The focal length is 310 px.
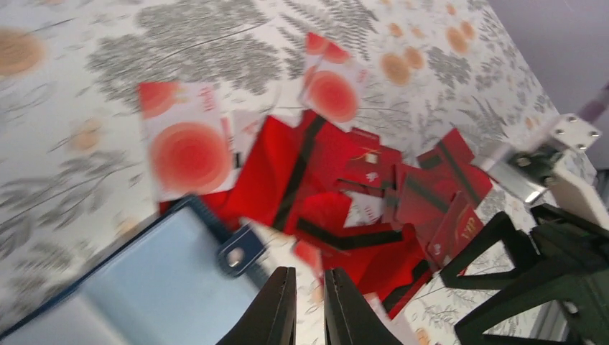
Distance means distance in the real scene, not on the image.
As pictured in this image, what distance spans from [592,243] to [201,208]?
235mm

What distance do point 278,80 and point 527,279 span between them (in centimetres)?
22.6

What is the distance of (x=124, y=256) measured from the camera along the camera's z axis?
184 millimetres

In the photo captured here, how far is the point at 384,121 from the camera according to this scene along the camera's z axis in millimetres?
317

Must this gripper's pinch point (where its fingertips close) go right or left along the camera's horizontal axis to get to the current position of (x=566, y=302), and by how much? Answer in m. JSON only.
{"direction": "right", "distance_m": 0.135}

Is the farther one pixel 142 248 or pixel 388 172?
pixel 388 172

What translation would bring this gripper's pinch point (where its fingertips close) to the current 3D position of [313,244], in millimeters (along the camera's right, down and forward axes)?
(4, 22, 146)

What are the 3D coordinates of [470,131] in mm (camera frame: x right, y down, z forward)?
(201, -49, 378)

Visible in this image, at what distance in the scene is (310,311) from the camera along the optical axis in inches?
8.99

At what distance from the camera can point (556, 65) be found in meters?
0.525

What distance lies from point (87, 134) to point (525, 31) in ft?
2.129

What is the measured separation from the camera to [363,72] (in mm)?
319

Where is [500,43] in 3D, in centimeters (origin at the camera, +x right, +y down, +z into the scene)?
(30.3, -20.0, 48.0)

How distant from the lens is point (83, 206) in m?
0.183

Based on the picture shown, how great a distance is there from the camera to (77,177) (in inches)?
7.29

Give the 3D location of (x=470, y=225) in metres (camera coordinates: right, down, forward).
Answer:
(0.175, 0.057, 0.330)

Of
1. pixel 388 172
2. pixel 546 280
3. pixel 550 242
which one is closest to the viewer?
pixel 546 280

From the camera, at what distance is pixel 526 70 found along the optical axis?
0.496m

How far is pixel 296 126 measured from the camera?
263 mm

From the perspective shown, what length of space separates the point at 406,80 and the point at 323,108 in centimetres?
12.9

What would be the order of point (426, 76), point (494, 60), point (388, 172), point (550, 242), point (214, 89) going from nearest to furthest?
1. point (550, 242)
2. point (214, 89)
3. point (388, 172)
4. point (426, 76)
5. point (494, 60)

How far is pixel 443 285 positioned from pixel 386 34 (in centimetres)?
27.5

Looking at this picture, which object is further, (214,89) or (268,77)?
(268,77)

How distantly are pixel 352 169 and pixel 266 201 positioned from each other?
0.088m

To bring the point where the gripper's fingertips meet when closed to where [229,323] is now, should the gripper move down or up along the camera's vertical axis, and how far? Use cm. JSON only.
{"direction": "down", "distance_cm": 6.4}

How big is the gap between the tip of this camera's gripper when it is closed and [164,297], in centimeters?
13.5
